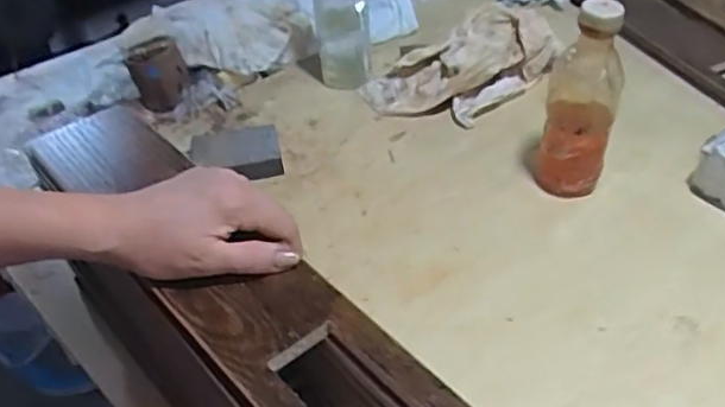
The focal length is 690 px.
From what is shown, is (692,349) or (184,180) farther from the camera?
(692,349)

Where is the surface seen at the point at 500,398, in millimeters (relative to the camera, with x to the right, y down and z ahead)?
(115, 163, 557)

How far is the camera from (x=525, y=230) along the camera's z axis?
680mm

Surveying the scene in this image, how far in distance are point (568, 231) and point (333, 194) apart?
0.846 feet

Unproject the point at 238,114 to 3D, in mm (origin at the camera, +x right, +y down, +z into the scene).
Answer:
(-154, -111, 892)

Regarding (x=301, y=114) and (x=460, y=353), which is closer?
(x=460, y=353)

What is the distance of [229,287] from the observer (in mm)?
444

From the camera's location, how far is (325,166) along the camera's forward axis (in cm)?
78.7

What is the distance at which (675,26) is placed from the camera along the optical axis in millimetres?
962

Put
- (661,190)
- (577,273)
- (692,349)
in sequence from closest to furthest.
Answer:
1. (692,349)
2. (577,273)
3. (661,190)

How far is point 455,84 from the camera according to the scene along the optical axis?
849 mm

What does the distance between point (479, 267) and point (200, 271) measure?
0.306 metres

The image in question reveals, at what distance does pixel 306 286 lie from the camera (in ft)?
1.433

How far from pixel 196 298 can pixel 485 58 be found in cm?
53.1

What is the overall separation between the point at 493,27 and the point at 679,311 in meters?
0.428

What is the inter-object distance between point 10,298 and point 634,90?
1.179 metres

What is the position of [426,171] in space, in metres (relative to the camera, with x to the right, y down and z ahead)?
(0.073, -0.036, 0.782)

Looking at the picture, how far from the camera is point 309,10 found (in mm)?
1070

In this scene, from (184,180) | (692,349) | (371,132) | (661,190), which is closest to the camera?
(184,180)

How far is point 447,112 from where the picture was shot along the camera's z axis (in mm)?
843

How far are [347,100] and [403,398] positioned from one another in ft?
1.901

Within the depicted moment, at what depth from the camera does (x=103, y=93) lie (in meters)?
0.983
